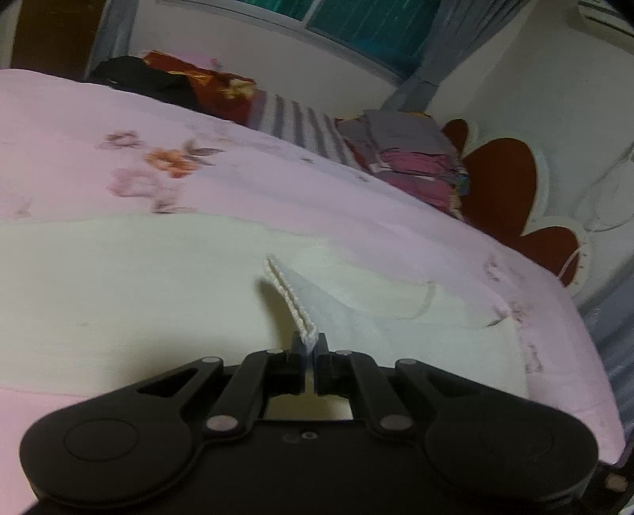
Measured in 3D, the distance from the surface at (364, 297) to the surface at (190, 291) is 14.9 centimeters.
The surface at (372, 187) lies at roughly 43.3 centimeters from the camera.
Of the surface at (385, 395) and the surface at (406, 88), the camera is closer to the surface at (385, 395).
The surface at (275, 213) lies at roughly 27.5 centimeters from the camera.
